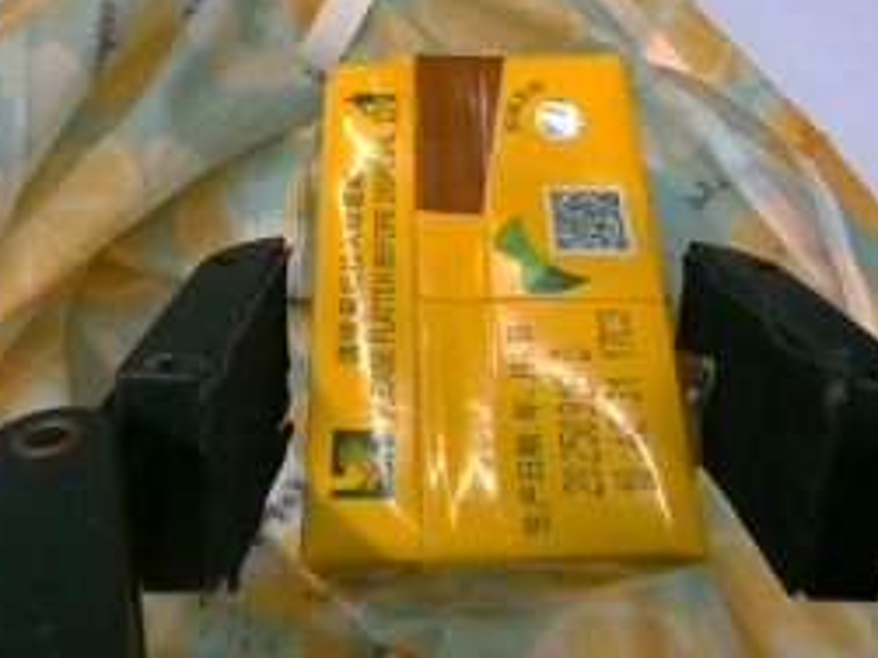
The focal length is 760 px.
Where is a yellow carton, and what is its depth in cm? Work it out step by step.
Location: (498, 456)
Opposite edges: (316, 318), (666, 318)
Size in pixels = 666 - 316 = 350 px
Actual size ≈ 4.2 cm
Depth = focal length * actual size / size in pixels = 760 * 4.2 / 350 = 9.1 cm
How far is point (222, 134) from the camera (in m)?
0.173
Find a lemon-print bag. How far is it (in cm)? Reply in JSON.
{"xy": [78, 141], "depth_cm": 15.4}
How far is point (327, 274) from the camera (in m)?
0.096
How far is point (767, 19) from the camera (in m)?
0.252
